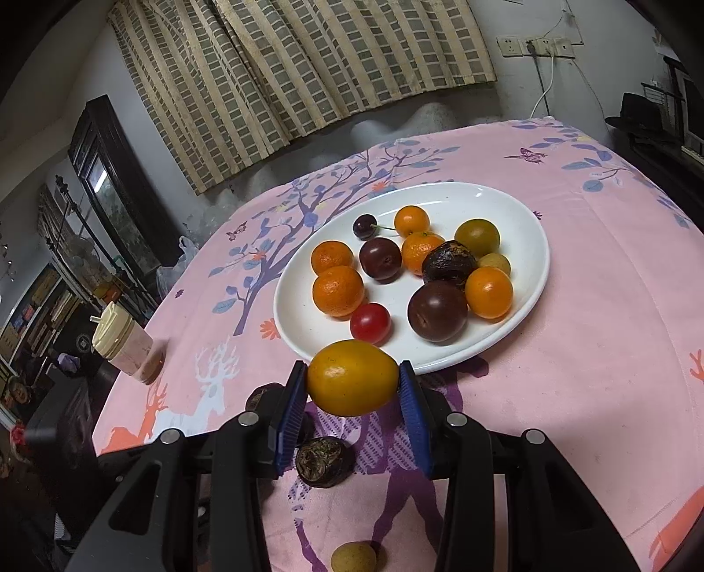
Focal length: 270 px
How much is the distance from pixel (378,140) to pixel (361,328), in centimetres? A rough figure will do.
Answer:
98
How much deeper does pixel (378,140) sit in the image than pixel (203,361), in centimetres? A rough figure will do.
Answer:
64
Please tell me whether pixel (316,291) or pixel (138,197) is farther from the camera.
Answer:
pixel (138,197)
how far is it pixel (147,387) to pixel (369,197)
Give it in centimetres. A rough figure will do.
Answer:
46
